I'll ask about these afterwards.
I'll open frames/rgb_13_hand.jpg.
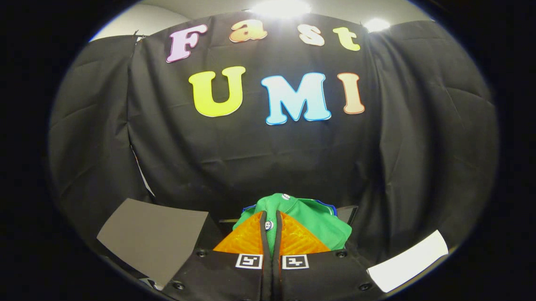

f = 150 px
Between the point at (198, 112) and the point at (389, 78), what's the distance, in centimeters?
Estimated: 121cm.

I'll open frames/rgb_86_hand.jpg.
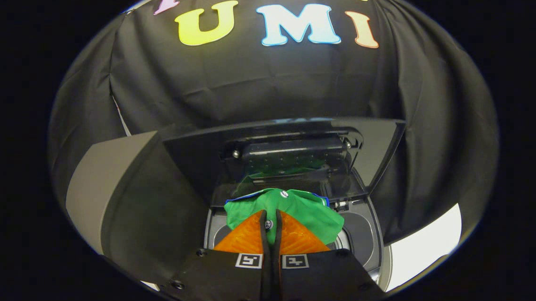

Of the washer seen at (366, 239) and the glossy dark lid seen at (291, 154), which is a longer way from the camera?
The washer is the farther one.

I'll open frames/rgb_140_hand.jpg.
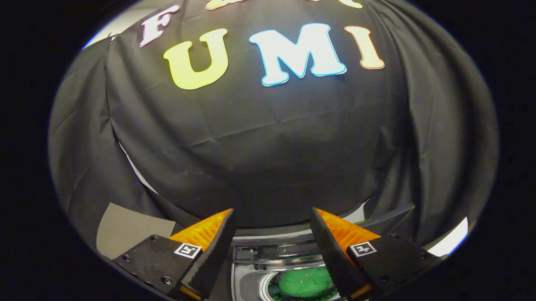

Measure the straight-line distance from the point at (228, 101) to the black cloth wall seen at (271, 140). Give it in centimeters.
I get 27cm.

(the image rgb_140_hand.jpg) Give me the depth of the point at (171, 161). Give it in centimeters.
74cm or so.

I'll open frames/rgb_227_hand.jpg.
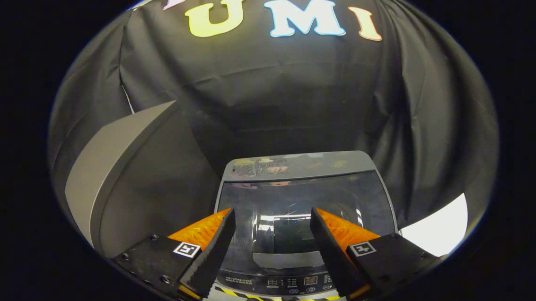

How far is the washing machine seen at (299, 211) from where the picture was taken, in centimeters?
The depth is 29cm.

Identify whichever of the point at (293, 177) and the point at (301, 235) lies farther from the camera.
I think the point at (293, 177).

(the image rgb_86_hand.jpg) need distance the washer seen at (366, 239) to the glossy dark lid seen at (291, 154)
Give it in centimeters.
29cm

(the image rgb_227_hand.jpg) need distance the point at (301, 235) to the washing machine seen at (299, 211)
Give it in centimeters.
6cm

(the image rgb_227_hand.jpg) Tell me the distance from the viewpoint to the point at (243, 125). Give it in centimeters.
83cm.

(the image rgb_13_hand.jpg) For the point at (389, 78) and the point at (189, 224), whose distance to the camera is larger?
It would be the point at (389, 78).

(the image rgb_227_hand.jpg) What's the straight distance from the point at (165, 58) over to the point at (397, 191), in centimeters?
Close to 161cm.

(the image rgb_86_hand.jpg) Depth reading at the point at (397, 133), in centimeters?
Depth: 18cm.

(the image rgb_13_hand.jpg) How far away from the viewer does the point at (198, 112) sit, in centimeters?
About 81cm.

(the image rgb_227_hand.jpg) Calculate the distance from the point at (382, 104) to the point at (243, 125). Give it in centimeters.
Around 86cm, point to point.

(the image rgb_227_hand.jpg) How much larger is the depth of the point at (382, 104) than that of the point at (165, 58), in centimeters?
Just about 19cm.

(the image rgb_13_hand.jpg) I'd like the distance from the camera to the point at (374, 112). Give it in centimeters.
81cm or so.

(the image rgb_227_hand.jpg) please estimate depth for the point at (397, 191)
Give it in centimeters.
Somewhere near 66cm.

